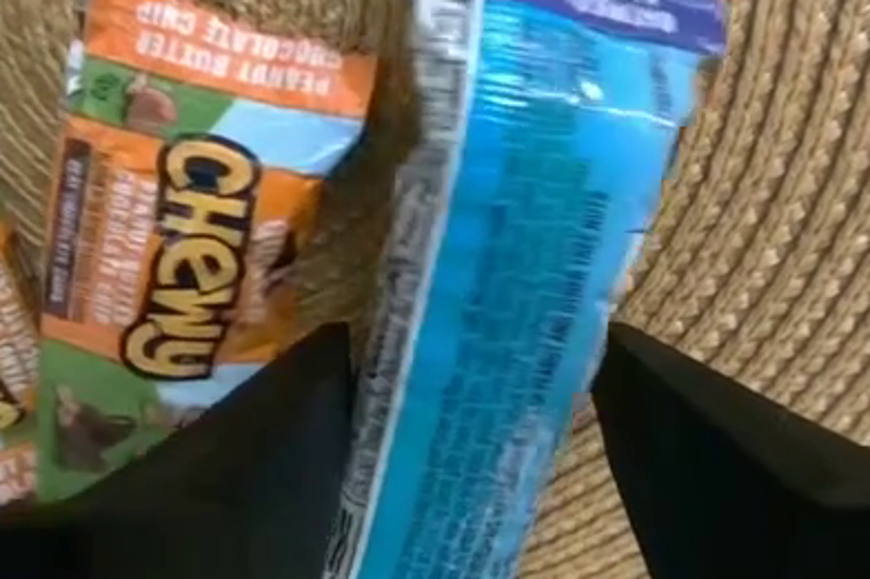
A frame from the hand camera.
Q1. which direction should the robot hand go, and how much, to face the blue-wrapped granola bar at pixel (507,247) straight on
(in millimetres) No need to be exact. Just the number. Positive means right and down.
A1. [+1, -26]

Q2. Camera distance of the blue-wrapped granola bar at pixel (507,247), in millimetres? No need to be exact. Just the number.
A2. 80

